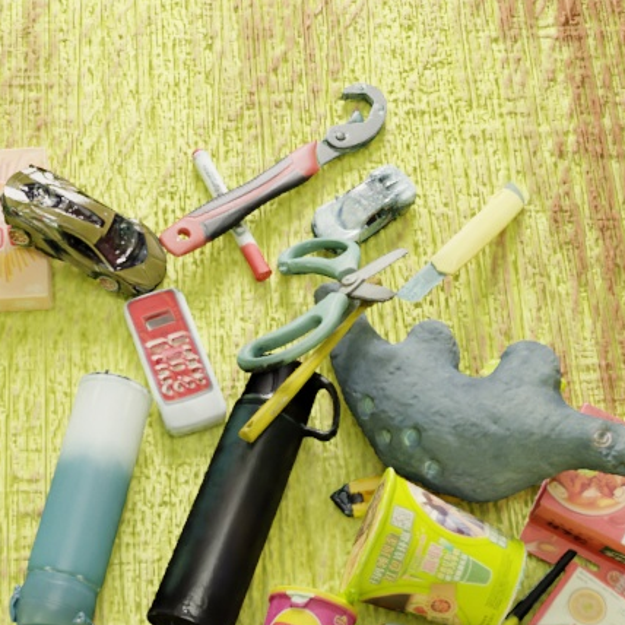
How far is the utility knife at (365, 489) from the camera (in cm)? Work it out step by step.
Edges: (344, 515), (458, 498)
Real size parallel to the image plane: about 9.6 cm
Apparent size = sqrt((458 - 344)^2 + (515 - 498)^2) = 115 px
Focal length: about 1340 px
Depth = focal length * real size / apparent size = 1340 * 9.6 / 115 = 111.9 cm
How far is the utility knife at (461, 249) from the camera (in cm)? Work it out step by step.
Edges: (408, 302), (521, 189)
Real size parallel to the image plane: about 13.9 cm
Apparent size = sqrt((521 - 408)^2 + (302 - 189)^2) = 160 px
Depth = focal length * real size / apparent size = 1340 * 13.9 / 160 = 116.4 cm
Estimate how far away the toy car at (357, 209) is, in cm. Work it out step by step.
Edges: (315, 237), (407, 175)
Real size parallel to the image plane: about 9.9 cm
Apparent size = sqrt((407 - 315)^2 + (237 - 175)^2) = 111 px
Depth = focal length * real size / apparent size = 1340 * 9.9 / 111 = 119.5 cm
